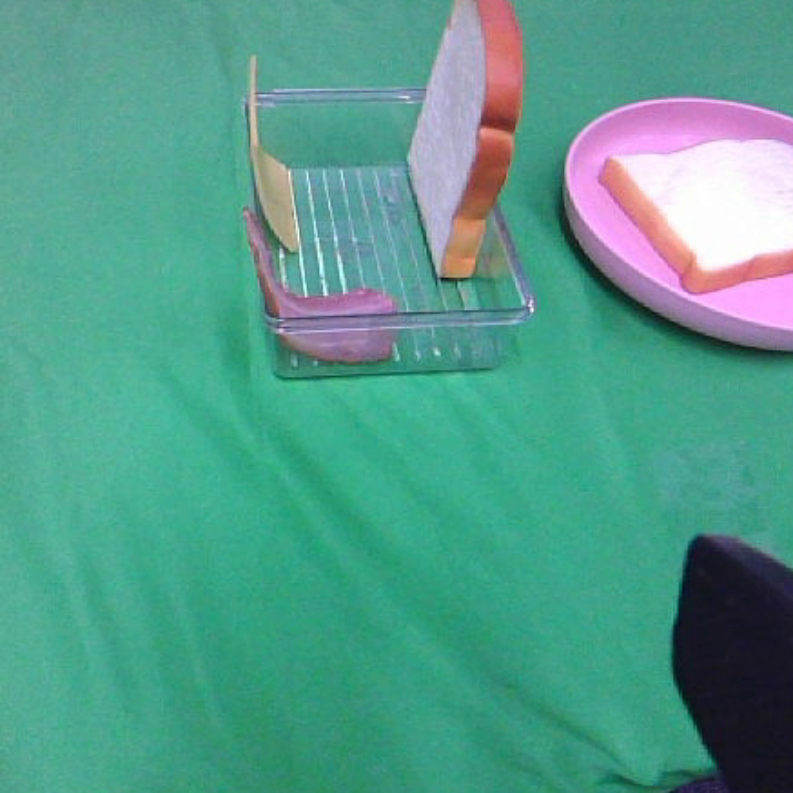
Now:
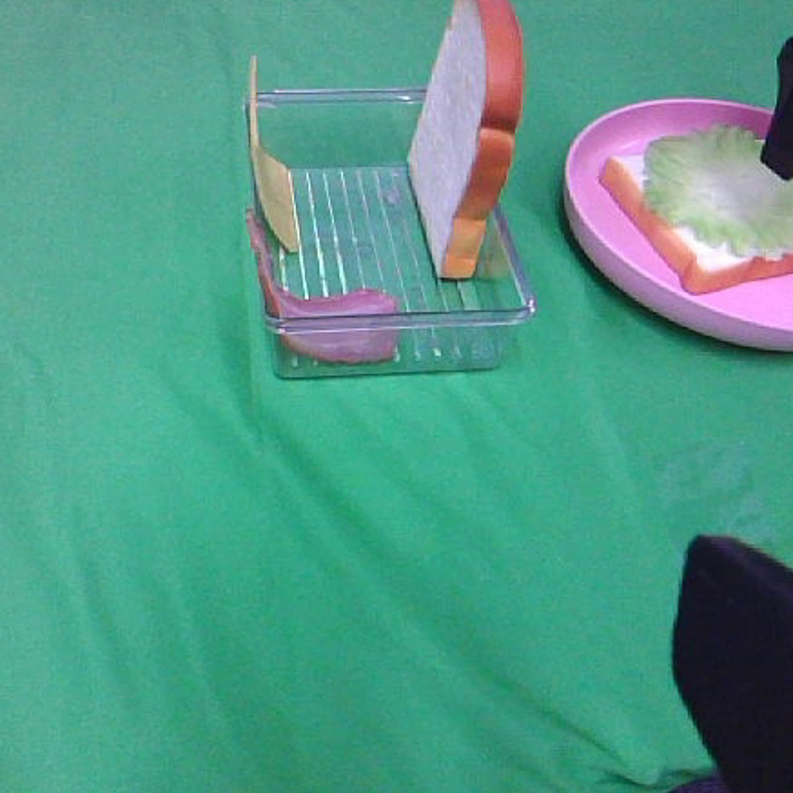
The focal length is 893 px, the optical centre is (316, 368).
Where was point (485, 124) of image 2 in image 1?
[484, 123]
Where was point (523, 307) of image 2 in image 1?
[523, 307]
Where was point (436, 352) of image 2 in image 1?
[435, 352]
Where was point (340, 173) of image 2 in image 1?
[339, 172]
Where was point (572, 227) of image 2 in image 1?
[572, 227]
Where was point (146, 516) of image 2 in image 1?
[145, 516]
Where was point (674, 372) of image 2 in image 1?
[674, 372]
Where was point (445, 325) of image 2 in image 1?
[444, 325]
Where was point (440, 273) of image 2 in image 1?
[439, 272]
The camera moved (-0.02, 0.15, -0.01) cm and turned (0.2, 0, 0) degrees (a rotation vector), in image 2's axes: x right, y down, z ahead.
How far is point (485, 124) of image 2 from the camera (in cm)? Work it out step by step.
Match in image 1: (484, 123)
Lens distortion: small
Corrected for the turn = (484, 123) rotated by (-0.2, 0, 0) degrees = (484, 126)
Disparity in y = 126 - 124 = 2 px, too small to triangulate
Depth ≈ 43.3 cm
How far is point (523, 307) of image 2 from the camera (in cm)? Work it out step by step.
Match in image 1: (523, 307)
Lens distortion: small
Corrected for the turn = (523, 307) rotated by (-0.2, 0, 0) degrees = (523, 310)
Disparity in y = 310 - 307 = 3 px, too small to triangulate
Depth ≈ 43.7 cm
